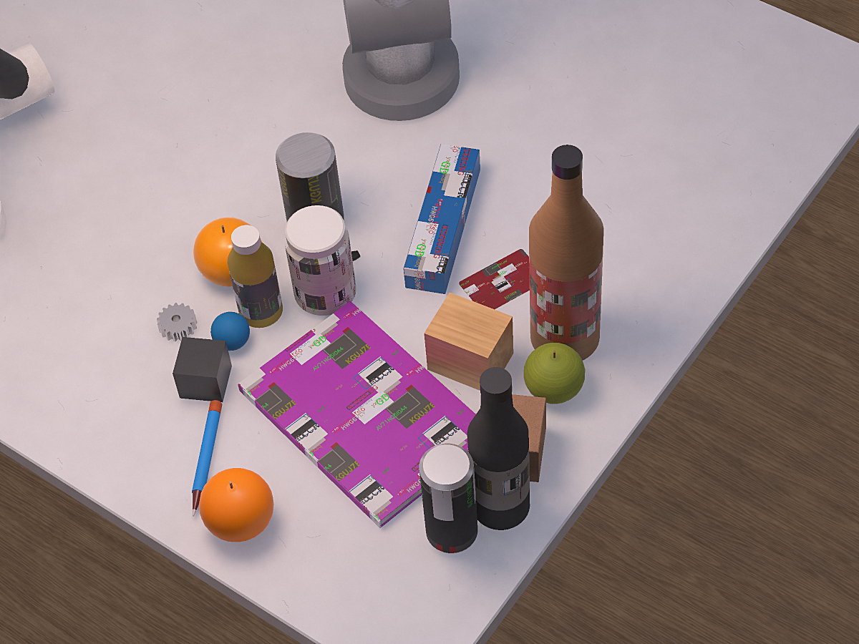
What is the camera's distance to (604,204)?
85.10 inches

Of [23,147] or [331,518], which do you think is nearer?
[331,518]

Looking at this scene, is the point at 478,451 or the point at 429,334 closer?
the point at 478,451

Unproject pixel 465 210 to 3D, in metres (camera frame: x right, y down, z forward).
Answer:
(0.041, -0.128, 2.142)

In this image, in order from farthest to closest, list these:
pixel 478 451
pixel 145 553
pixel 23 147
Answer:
1. pixel 145 553
2. pixel 23 147
3. pixel 478 451

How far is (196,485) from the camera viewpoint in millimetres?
1955

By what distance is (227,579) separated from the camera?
1.904 metres

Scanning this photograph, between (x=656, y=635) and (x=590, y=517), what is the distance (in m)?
0.224

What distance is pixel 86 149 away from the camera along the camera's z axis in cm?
225.1

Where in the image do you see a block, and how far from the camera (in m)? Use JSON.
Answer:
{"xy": [467, 340], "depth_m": 1.976}

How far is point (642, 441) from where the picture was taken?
9.907ft

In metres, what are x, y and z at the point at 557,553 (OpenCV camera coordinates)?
(0.199, 0.359, 2.910)

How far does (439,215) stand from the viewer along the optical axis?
83.31 inches

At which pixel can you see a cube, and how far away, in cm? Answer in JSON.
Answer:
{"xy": [202, 369], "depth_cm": 199.8}

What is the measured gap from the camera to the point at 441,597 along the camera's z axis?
188.0 centimetres

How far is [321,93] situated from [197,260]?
1.035ft

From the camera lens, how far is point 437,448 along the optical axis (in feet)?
5.986

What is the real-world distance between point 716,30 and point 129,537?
1.265m

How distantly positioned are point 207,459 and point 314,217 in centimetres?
28.2
